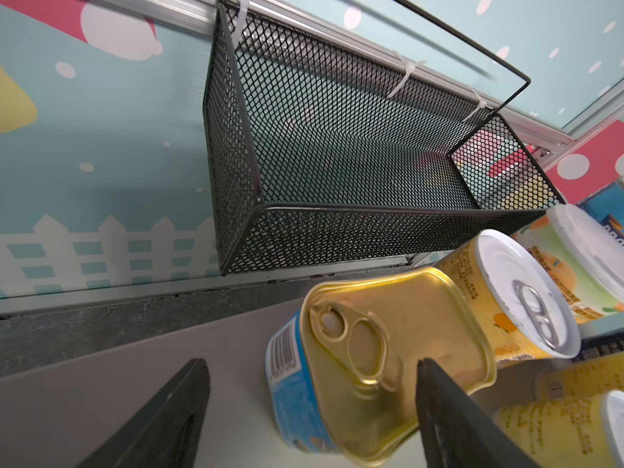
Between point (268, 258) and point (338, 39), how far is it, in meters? Approx. 0.181 meters
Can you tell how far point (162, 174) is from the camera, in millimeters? Approx. 306 millimeters
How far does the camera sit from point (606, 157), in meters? Approx. 0.491 meters
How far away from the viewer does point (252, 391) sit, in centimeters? Approx. 12.2 centimeters
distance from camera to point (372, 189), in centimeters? Approx. 31.8 centimeters
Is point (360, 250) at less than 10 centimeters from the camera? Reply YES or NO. NO
